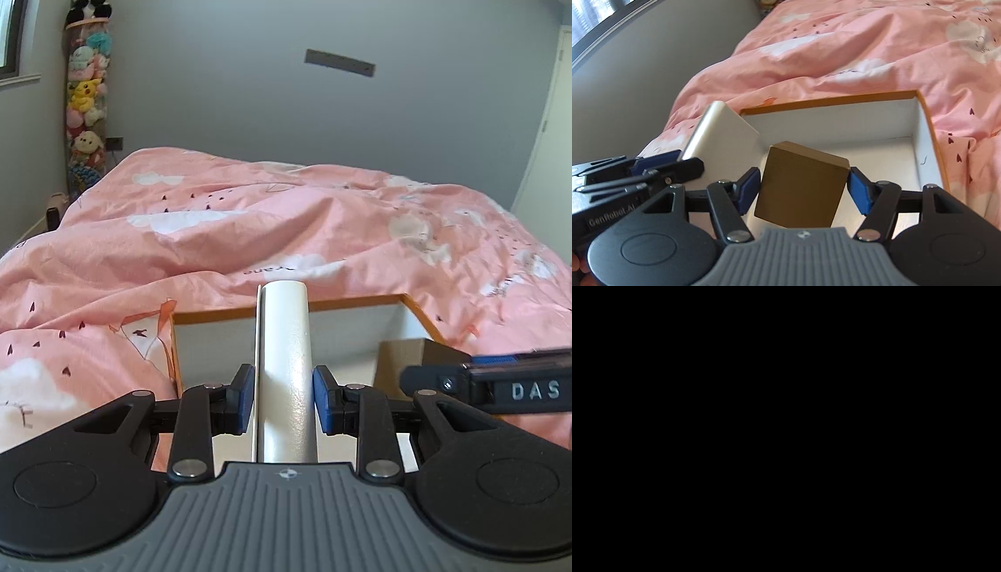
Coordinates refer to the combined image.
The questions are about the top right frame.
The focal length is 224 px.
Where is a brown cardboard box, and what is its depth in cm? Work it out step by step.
Pixel: (802, 186)
Edges: (762, 177), (840, 200)
Size in the image = sqrt((840 - 762)**2 + (200 - 177)**2) = 81 px
Physical size ~ 4.9 cm
Depth = focal length * physical size / size in the image = 224 * 4.9 / 81 = 13.6 cm
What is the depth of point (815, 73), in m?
0.505
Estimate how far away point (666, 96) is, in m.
1.205
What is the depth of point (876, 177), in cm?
33.2
